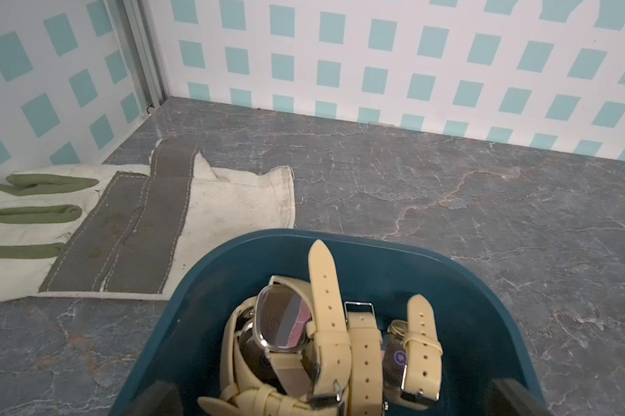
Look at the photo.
Moving straight along its axis, the tool tip reaches the level of the glove seen at column 88, row 229 after 15.6 centimetres.
The horizontal offset in the image from the tool tip to the glove seen at column 88, row 229 is 18.5 centimetres to the left.
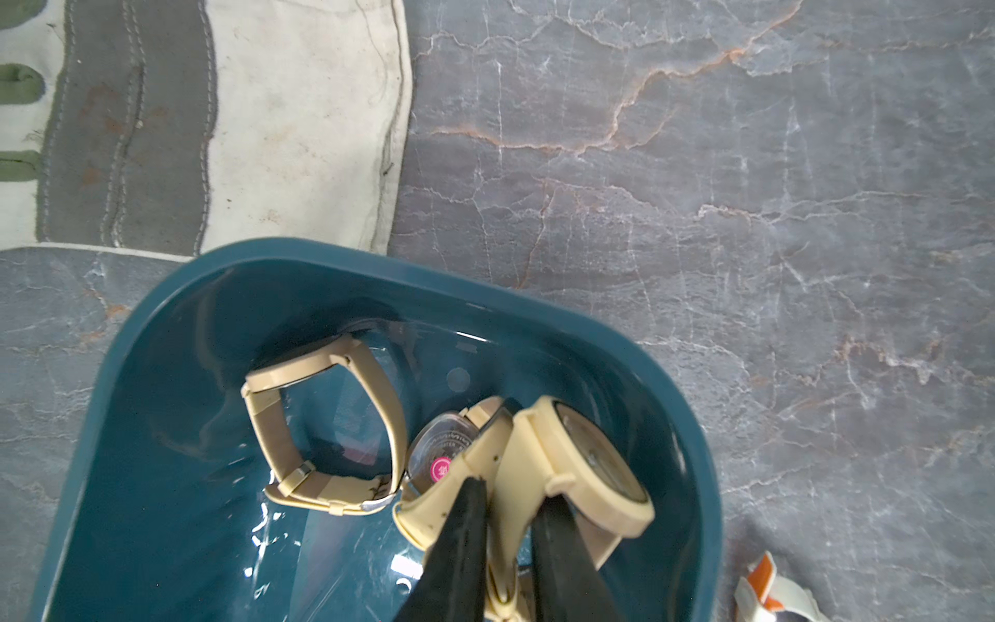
Moving straight along its axis, the tool tip reaches the level of the work glove seen at column 215, row 123 after 11.2 centimetres.
The horizontal offset in the image from the tool tip to the work glove seen at column 215, row 123 is 13.0 centimetres to the left.
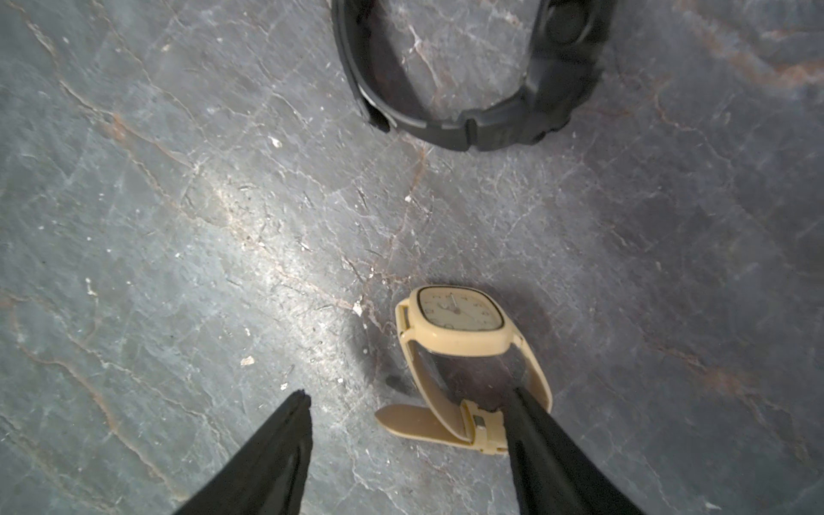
Moving straight along its axis, the tool tip reaches the level of the rubber strap seen at column 432, row 389 after 1.2 centimetres.
The horizontal offset in the image from the tool tip to the rubber strap seen at column 432, row 389 is 0.9 centimetres to the right.
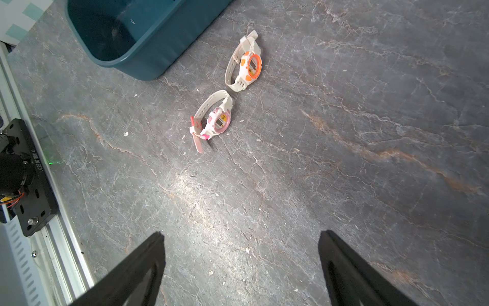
Moving straight along its axis, the tool tip reaches the level of the pink-and-white watch seen at column 215, row 119 after 13.1 centimetres.
The horizontal offset in the image from the tool tip to the orange-and-white watch seen at column 247, row 65 is 0.6 centimetres to the right.
